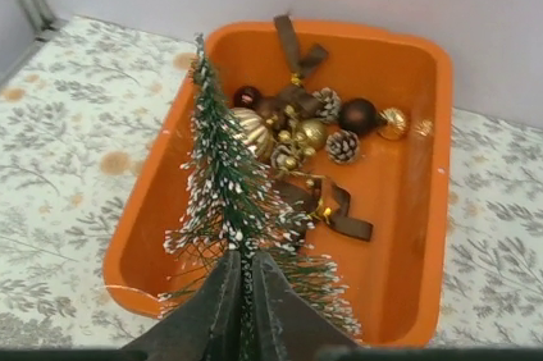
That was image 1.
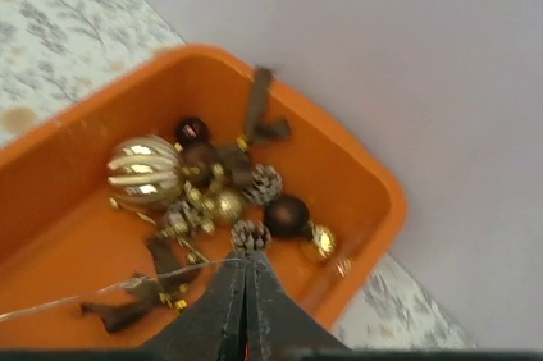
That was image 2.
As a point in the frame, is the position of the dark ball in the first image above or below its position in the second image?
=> above
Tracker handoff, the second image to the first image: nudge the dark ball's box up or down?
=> up
